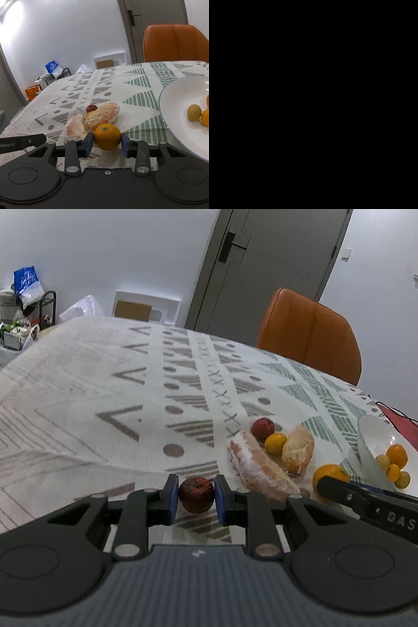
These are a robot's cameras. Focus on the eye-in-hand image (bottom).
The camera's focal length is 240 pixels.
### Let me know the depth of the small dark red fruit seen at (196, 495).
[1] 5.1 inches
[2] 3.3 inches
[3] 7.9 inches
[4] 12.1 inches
1

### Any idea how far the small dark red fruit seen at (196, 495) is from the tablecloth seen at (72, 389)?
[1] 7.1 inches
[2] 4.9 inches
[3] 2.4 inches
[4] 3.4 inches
1

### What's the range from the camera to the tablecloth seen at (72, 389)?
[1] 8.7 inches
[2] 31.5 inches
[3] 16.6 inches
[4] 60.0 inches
1

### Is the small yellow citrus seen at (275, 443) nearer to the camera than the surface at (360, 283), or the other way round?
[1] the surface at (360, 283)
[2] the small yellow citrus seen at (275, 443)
2

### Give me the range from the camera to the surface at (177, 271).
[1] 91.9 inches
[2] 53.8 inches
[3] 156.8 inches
2

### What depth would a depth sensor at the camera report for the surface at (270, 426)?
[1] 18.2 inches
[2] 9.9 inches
2

